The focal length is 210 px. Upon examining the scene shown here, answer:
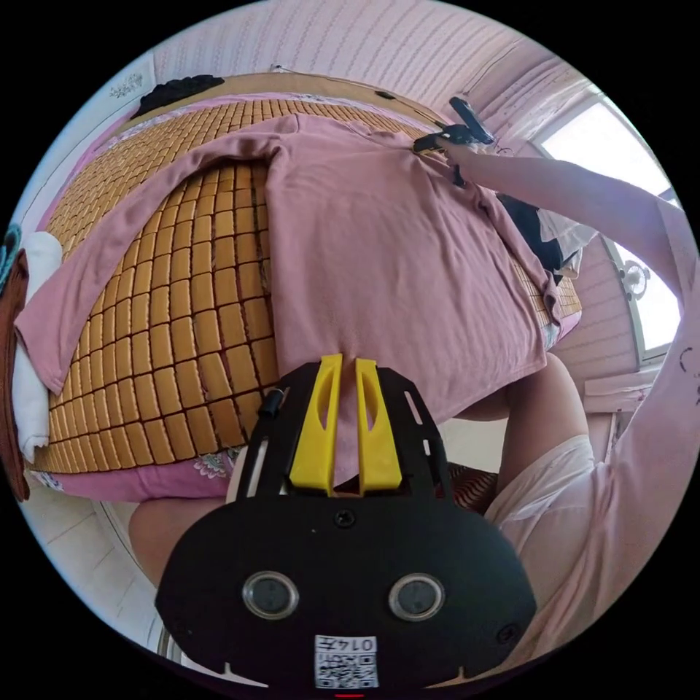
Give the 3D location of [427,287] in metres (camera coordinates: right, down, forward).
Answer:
(0.100, -0.094, 0.255)

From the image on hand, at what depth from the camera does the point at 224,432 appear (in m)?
0.154

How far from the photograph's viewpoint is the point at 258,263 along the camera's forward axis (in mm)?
190

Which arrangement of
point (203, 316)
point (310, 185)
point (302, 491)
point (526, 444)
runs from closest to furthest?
point (302, 491) → point (203, 316) → point (310, 185) → point (526, 444)

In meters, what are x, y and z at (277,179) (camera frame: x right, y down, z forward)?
(-0.100, -0.236, 0.201)

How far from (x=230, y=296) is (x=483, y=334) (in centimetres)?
34.1

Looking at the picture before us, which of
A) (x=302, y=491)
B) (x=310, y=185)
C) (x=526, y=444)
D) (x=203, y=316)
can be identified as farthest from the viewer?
(x=526, y=444)

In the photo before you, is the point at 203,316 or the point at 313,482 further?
the point at 203,316

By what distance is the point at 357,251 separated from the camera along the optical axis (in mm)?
226

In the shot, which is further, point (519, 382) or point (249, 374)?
point (519, 382)

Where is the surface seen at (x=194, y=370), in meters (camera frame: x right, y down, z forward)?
(-0.144, 0.011, 0.154)

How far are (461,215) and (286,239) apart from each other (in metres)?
0.389

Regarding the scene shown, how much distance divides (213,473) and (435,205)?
521 millimetres

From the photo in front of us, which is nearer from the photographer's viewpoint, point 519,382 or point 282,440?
point 282,440

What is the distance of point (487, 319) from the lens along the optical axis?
0.955ft

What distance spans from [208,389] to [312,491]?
15.1cm

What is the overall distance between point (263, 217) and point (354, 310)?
0.529 feet

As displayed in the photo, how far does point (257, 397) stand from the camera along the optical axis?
169 millimetres

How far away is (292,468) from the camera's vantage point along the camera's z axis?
0.211 feet

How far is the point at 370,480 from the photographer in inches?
2.42

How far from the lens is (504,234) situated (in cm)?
37.9

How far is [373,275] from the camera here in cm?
22.7

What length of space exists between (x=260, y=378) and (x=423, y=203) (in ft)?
1.276
